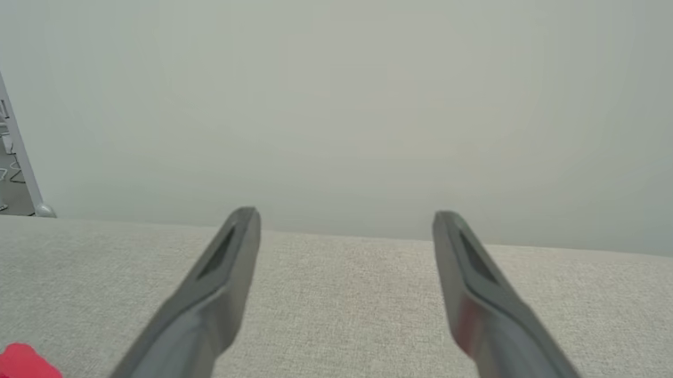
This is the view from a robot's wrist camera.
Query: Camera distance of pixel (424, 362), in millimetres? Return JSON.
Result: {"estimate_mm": 310}
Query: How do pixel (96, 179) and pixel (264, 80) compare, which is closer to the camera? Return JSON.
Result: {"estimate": "pixel (264, 80)"}
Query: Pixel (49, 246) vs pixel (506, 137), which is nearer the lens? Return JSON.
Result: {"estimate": "pixel (49, 246)"}
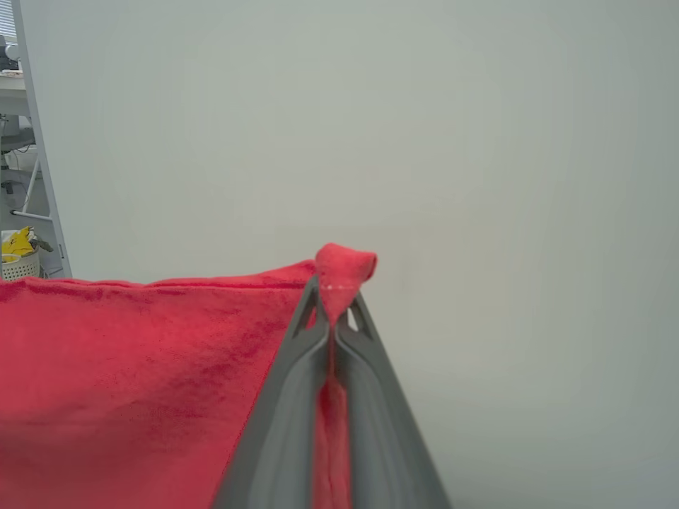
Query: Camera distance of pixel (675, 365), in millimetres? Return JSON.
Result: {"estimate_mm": 415}
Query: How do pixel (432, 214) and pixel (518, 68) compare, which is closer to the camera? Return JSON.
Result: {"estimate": "pixel (518, 68)"}
